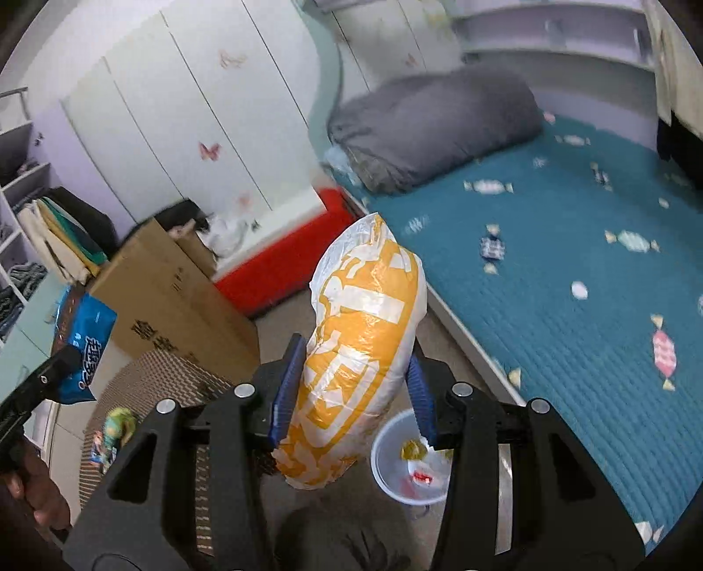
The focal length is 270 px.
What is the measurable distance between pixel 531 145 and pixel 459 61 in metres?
0.890

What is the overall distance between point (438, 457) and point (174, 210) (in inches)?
60.77

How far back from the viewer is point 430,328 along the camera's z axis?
3.326 feet

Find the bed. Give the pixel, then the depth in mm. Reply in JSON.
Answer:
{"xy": [571, 272], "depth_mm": 452}

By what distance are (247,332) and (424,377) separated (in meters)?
1.353

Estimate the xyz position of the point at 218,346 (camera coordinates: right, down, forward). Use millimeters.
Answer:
(-569, 318, 1016)

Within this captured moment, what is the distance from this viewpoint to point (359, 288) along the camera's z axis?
4.04 inches

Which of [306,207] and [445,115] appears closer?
[445,115]

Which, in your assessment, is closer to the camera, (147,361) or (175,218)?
(147,361)

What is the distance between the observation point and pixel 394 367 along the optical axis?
9.5 centimetres

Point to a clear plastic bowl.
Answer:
(411, 460)

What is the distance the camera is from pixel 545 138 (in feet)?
2.763

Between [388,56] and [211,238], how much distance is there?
138.2cm

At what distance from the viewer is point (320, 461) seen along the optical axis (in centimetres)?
9.2

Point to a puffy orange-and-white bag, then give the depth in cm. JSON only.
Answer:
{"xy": [360, 351], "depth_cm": 9.4}

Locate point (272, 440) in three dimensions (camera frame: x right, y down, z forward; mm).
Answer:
(-22, 46, 61)

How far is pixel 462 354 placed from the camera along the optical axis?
878mm

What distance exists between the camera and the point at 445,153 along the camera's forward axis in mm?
855

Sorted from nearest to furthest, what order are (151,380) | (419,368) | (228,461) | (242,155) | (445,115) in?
(228,461) → (419,368) → (151,380) → (445,115) → (242,155)

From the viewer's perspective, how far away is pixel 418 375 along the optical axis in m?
0.088
